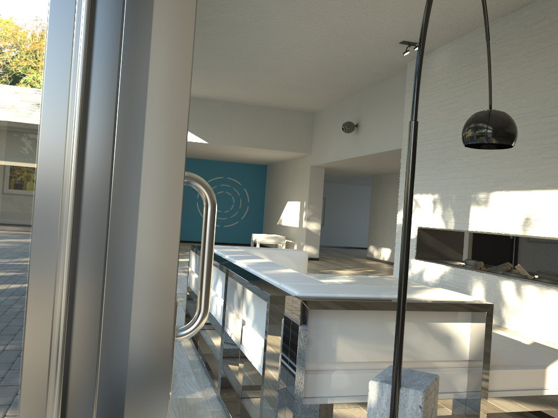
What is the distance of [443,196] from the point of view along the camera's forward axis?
19.7 feet

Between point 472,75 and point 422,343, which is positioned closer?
point 422,343

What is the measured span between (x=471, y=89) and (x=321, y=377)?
183 inches

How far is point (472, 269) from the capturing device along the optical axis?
546 centimetres

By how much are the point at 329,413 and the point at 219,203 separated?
39.6ft

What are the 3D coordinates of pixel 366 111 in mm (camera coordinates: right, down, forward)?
(1410, -1587, 8505)

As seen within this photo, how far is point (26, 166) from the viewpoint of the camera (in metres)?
0.32

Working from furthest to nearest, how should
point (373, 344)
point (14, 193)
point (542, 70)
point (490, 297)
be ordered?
point (490, 297) → point (542, 70) → point (373, 344) → point (14, 193)

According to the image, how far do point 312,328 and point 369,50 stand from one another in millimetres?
5397

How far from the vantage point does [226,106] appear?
10.3 metres

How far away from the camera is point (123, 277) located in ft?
2.16

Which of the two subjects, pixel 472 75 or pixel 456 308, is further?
pixel 472 75

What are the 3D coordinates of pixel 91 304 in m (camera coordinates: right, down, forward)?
(-0.23, 0.12, 0.65)

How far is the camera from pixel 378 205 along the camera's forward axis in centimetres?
1199

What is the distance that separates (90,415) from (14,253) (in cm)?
42

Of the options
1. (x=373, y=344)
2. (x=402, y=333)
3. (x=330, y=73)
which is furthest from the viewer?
(x=330, y=73)

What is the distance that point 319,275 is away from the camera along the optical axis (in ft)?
18.3

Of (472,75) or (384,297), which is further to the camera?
(472,75)

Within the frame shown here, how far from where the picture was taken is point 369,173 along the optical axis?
463 inches

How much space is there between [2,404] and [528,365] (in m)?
2.28

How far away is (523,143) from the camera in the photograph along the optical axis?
4.87m

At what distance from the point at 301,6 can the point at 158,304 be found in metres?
5.19

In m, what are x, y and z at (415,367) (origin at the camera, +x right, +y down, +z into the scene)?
(0.52, 0.61, 2.01)
